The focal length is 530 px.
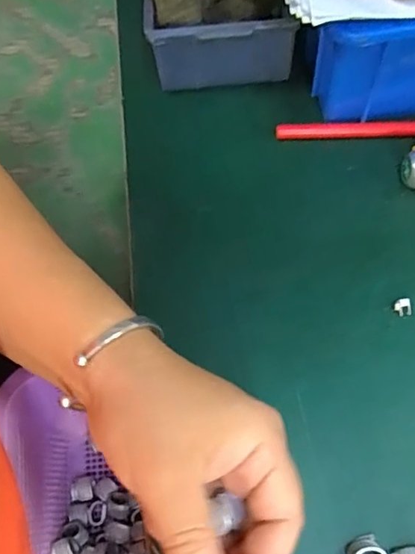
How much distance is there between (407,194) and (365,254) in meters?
0.054

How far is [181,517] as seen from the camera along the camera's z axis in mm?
192

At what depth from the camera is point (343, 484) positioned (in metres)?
0.267

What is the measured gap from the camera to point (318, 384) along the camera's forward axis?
28.8 cm

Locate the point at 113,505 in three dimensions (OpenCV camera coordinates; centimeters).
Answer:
(-6.5, 15.8, 35.8)

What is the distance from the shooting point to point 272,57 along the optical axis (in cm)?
35.0

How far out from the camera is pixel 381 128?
1.140 feet

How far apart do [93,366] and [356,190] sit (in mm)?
204

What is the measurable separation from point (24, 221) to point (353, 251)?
186 millimetres

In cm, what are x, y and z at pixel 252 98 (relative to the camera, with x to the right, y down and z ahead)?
(3.1, -12.2, 36.9)

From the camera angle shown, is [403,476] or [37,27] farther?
[37,27]

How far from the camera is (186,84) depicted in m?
0.370

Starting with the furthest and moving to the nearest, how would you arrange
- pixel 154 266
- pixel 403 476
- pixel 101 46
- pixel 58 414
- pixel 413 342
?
pixel 101 46
pixel 58 414
pixel 154 266
pixel 413 342
pixel 403 476

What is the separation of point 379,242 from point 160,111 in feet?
0.566

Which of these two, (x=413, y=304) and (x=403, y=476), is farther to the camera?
(x=413, y=304)

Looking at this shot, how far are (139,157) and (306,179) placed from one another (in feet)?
0.363

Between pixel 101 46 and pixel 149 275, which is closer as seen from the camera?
pixel 149 275

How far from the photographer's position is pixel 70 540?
0.341 meters

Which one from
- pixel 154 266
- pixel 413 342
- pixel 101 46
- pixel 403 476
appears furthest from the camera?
pixel 101 46

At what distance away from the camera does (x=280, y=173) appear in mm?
347

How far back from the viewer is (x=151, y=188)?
1.148 ft

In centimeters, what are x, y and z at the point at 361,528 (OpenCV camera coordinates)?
(7.8, 12.8, 25.8)

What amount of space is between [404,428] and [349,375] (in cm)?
4.0
